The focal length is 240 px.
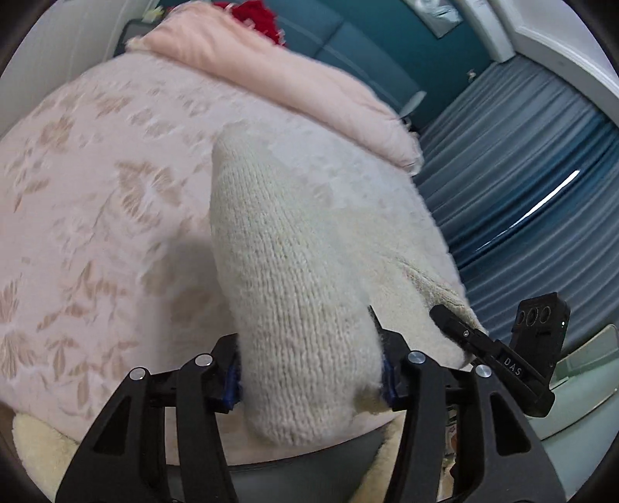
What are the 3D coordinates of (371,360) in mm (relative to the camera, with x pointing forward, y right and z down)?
(79, 23, 40)

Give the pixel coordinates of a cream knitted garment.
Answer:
(286, 279)

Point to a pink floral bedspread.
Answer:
(96, 185)

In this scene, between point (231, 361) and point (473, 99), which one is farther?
point (473, 99)

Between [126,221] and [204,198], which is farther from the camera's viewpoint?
[204,198]

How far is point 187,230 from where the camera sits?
0.331 metres

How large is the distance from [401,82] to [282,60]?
1387 millimetres

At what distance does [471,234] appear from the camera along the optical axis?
1467 mm

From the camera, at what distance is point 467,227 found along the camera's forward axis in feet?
5.017

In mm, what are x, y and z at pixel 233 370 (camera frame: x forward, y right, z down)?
(76, -27, 43)

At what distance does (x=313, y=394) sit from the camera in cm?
7.0

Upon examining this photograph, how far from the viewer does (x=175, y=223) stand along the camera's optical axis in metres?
0.320

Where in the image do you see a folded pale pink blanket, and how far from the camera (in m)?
(270, 65), 0.713 m

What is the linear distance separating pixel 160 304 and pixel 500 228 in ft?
6.164

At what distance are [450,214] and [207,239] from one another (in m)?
1.903

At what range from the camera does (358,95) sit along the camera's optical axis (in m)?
1.192

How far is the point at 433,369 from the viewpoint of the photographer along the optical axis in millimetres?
66

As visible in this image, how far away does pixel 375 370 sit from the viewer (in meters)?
0.078

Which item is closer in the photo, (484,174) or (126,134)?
(126,134)

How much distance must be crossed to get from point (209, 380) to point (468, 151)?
228.2 centimetres
